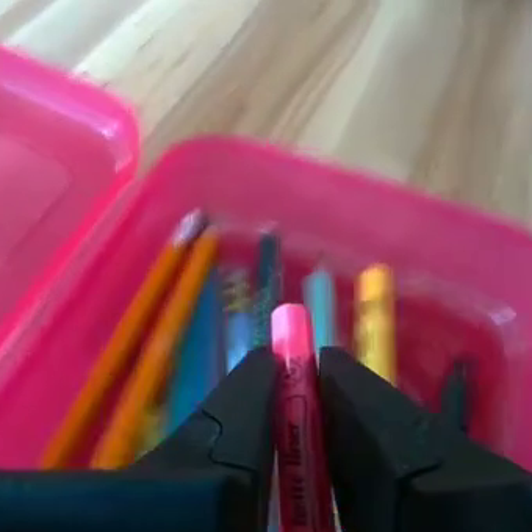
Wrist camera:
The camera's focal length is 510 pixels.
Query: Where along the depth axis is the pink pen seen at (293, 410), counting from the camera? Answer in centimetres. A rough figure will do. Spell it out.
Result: Nine centimetres
